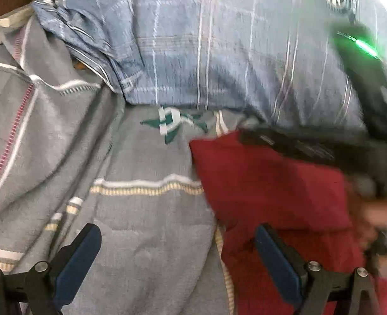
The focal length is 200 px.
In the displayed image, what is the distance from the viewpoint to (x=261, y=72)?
27.8 cm

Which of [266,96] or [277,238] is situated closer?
[277,238]

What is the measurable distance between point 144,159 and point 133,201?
0.188 feet

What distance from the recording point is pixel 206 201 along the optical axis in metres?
0.184

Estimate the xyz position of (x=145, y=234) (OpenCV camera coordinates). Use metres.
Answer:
(-0.042, 0.066, 0.157)

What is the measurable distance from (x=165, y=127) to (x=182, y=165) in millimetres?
81

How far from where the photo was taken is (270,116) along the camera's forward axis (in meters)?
0.328

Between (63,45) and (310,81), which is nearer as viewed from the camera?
(63,45)

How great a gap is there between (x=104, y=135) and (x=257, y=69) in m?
0.244

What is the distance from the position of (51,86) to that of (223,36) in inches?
9.48

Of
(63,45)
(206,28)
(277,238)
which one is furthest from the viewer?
(206,28)

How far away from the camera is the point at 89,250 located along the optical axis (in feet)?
0.270

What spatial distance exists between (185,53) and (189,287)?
0.951 ft

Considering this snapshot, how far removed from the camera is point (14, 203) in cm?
10.4

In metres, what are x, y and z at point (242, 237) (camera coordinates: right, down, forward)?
(0.041, 0.065, 0.148)

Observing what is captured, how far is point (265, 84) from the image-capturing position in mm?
289

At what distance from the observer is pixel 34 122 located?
14.2 centimetres

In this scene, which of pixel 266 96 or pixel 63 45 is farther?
pixel 266 96

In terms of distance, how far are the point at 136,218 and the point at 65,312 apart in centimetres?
10.9

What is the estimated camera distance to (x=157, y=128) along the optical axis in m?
0.269

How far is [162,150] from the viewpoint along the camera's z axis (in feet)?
0.766

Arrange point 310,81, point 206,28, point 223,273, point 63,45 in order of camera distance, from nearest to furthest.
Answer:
point 223,273 < point 63,45 < point 206,28 < point 310,81

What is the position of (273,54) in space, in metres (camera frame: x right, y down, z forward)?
(0.131, -0.166, 0.265)
